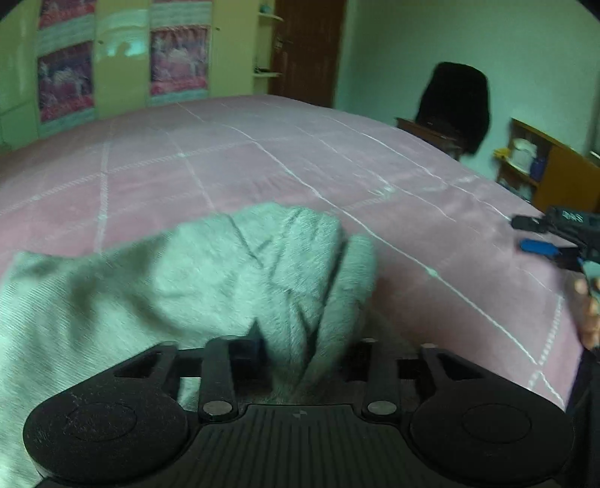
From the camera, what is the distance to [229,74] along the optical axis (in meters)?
1.655

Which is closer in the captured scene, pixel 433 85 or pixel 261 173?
pixel 261 173

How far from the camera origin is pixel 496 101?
1.587 metres

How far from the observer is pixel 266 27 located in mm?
1720

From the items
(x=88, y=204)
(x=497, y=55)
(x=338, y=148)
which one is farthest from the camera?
(x=497, y=55)

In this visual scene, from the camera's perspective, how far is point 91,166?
0.394m

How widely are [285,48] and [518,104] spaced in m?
2.074

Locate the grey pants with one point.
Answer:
[210,274]

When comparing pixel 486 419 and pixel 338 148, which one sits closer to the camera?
pixel 486 419

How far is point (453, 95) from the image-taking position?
166.8cm

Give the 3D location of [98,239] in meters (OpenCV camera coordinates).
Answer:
(-0.216, -0.018, 0.240)

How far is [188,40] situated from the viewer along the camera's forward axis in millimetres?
1332

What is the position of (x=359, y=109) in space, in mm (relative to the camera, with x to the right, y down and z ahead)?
(591, -1484, 2518)

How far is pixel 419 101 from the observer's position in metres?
2.050

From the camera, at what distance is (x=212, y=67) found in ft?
5.094

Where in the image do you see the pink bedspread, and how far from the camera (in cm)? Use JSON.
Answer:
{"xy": [263, 165], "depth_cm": 40.9}

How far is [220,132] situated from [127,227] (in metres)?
0.381

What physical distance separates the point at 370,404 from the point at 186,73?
6.793 ft

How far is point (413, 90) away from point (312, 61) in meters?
1.013
